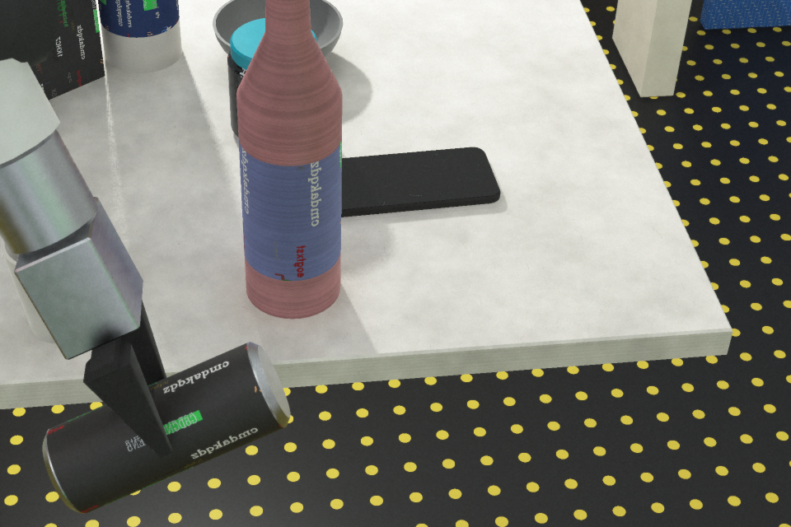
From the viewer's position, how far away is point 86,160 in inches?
48.78

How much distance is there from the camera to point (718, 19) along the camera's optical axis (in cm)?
297.2

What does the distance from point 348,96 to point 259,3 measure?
0.498 ft

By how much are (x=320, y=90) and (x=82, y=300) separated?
0.306 m

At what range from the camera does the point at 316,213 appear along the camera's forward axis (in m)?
1.030

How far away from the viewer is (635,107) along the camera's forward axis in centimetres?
275.6

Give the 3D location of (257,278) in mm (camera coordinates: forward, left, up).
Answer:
(1077, 107, -12)

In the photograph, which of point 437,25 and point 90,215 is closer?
point 90,215

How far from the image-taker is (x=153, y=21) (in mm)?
1316

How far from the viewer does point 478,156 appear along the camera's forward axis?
1.248 metres

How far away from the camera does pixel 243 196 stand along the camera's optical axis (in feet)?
3.414

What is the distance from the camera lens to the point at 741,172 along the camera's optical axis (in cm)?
260.3

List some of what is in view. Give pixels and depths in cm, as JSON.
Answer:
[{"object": "phone", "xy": [417, 181], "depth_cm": 121.8}]

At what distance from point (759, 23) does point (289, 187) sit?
2215 mm

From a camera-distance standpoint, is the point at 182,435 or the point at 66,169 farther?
the point at 182,435

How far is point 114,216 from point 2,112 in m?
0.498

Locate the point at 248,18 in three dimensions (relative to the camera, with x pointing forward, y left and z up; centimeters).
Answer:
(139.1, 14.7, 24.6)

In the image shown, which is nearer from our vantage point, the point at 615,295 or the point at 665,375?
the point at 615,295
